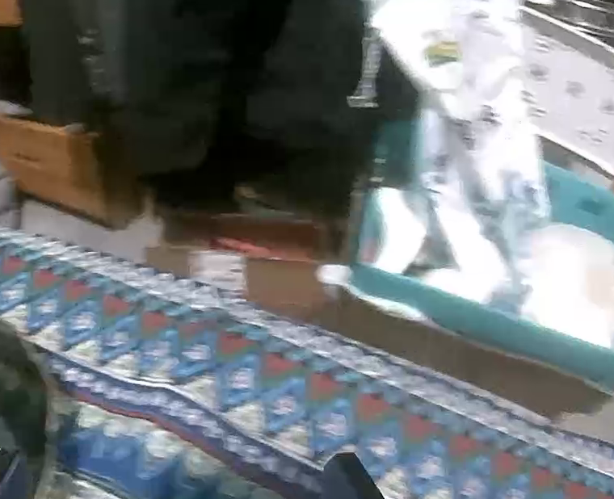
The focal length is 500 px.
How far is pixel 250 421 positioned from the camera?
0.31 metres

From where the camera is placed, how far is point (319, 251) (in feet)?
2.42

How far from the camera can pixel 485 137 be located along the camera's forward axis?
495 mm

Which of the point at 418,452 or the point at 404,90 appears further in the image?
the point at 404,90

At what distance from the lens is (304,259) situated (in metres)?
0.71

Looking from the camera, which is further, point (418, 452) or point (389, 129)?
point (389, 129)

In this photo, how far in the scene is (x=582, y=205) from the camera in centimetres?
60.8

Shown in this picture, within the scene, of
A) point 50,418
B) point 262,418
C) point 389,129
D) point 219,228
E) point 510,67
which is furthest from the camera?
point 219,228

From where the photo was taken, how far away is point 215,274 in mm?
702

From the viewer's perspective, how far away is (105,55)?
1.713ft

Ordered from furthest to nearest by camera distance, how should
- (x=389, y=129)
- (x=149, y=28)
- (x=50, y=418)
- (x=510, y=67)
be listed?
1. (x=389, y=129)
2. (x=510, y=67)
3. (x=149, y=28)
4. (x=50, y=418)

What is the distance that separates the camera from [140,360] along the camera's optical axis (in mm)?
331

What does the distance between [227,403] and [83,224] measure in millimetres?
739

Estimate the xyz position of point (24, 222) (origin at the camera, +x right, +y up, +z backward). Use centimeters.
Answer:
(-57.3, 7.2, -91.2)

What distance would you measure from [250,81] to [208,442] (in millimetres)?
438

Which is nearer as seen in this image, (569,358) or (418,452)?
(418,452)

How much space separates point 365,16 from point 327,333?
0.954 feet

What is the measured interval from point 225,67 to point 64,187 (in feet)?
1.63

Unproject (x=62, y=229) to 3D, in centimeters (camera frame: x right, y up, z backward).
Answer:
(-47.7, 5.0, -90.4)

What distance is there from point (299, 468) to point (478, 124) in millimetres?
375

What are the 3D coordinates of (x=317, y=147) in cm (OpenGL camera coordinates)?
(1.6, 12.1, -58.9)

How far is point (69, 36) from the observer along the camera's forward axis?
20.72 inches

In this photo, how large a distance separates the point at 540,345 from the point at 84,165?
745 mm
